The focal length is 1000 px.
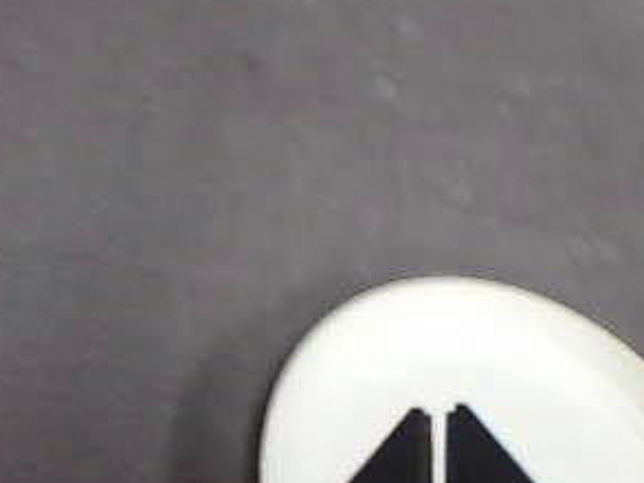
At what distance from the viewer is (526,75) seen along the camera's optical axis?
606mm

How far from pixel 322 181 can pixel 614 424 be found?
176 millimetres

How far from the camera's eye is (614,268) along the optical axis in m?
0.508

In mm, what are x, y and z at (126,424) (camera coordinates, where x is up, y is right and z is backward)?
(-64, -67, -364)

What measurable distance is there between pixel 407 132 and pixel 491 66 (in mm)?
102

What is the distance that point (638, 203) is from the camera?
21.85 inches

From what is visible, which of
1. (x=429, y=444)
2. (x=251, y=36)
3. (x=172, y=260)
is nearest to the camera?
(x=429, y=444)

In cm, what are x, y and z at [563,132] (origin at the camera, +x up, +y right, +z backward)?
(6.5, 14.3, -57.8)

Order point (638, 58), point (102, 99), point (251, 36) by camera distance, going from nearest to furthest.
1. point (102, 99)
2. point (251, 36)
3. point (638, 58)

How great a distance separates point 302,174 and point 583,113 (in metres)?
0.212

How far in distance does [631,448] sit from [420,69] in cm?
25.4

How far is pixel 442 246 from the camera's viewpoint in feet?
1.570

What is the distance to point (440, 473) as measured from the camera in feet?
0.830

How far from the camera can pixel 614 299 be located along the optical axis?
1.617 feet

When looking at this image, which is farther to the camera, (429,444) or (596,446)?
(596,446)

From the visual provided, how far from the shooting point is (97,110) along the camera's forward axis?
463 millimetres

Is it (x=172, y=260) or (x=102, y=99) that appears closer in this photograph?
(x=172, y=260)

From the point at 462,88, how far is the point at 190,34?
158 mm

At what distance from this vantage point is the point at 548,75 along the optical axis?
61.5cm

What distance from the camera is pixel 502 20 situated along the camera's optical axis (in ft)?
2.110

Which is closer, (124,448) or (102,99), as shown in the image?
(124,448)

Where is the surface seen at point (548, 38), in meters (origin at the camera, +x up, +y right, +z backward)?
(0.136, 0.150, -0.648)

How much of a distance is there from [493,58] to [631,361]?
241 millimetres
